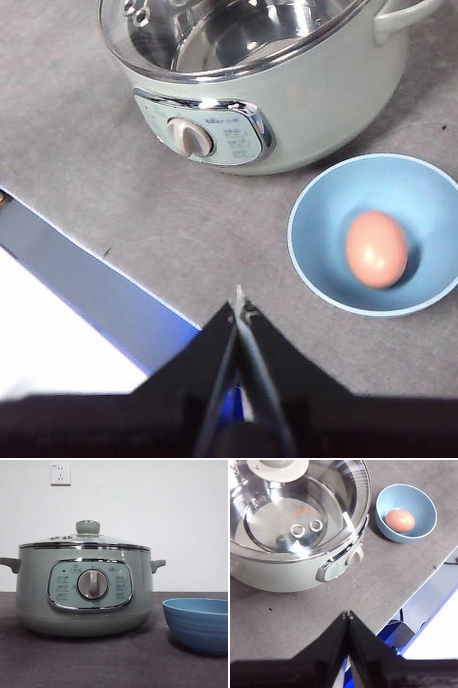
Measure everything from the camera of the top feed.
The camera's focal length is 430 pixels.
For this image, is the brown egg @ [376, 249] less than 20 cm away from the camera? Nope.
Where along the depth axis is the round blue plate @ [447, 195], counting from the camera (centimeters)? 29.1 cm.
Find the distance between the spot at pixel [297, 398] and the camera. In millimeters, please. 73 mm.
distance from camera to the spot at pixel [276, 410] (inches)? 3.1 in.
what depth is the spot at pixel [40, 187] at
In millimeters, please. 496 mm.
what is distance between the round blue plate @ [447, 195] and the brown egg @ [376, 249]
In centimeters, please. 5.9 cm.
